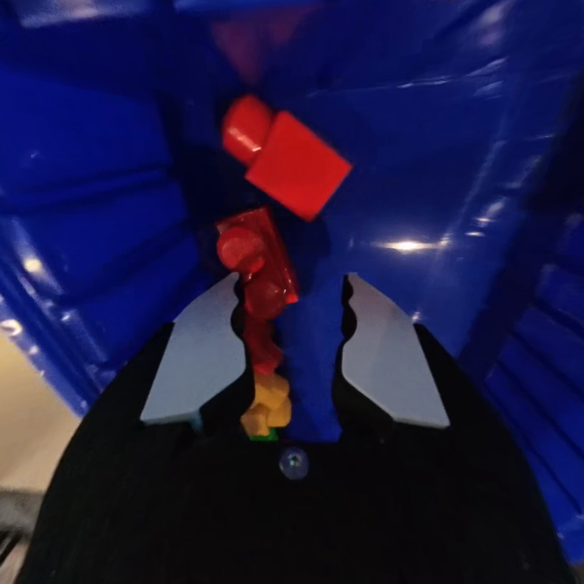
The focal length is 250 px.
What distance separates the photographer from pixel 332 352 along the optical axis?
0.212m

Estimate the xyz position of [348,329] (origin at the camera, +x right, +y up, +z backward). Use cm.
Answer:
(2.3, -1.5, -10.2)

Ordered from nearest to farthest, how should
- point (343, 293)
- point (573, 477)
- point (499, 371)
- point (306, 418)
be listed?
point (343, 293) < point (573, 477) < point (499, 371) < point (306, 418)

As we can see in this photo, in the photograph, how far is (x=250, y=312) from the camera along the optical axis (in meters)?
0.142

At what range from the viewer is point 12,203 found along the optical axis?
71mm

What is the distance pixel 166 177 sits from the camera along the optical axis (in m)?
0.139

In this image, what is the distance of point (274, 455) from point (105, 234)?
10.6cm

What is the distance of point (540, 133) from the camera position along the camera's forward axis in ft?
0.411

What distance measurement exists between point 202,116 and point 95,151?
0.059 metres

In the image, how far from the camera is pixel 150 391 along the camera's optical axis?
2.64 inches

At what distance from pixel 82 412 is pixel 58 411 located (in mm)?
263

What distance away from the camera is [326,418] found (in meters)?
0.261

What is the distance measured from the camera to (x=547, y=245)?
0.154 meters

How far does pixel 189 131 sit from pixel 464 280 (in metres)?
0.198

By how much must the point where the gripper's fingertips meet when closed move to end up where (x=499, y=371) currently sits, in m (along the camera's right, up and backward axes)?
(0.173, -0.075, -0.060)

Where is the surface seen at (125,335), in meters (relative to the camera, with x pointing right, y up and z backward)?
(-0.076, -0.020, -0.112)

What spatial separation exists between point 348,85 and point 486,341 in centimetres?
20.6

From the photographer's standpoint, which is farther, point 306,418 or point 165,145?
point 306,418

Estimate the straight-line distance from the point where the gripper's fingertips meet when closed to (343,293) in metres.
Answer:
0.036

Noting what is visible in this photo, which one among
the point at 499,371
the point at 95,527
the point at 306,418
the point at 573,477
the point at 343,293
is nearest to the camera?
the point at 95,527

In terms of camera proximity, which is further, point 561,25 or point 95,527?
point 561,25

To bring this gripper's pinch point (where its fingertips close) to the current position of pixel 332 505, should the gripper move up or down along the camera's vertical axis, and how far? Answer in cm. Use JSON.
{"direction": "down", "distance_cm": 4.7}

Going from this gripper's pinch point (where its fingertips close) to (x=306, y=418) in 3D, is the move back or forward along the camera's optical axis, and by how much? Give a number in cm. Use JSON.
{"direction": "forward", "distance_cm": 11.9}

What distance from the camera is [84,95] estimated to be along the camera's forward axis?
89 mm

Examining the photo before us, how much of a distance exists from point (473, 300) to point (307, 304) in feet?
0.397

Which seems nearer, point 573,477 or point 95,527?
point 95,527

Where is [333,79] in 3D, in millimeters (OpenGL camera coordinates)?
(18, 91, -105)
